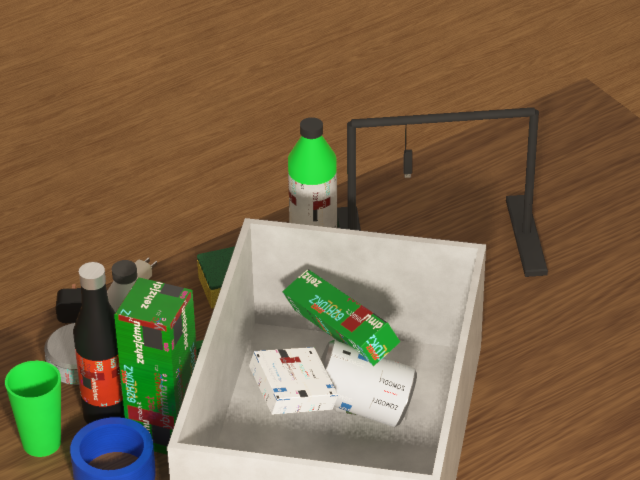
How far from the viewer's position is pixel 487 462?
2.495 meters

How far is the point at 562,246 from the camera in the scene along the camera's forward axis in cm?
279.8

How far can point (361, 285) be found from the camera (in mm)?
2609

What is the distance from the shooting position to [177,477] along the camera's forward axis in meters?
2.313

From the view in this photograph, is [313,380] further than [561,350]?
No

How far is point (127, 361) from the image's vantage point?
7.974 feet

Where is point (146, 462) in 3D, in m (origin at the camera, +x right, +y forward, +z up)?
(-0.203, 2.440, -0.260)

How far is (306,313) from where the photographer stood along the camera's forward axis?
253.6cm

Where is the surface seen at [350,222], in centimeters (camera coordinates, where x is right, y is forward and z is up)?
(4.0, 275.9, 2.3)

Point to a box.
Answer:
(156, 355)

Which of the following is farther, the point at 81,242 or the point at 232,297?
the point at 81,242

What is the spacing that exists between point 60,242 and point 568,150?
52.86 inches

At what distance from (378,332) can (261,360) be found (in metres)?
0.141

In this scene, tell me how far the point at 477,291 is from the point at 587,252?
1.147 feet

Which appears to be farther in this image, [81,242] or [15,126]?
[15,126]

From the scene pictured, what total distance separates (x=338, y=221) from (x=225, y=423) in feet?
1.310

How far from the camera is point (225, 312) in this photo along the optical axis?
2481mm

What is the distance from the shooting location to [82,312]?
2.450 metres

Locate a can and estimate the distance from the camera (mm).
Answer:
(369, 384), 2431 mm
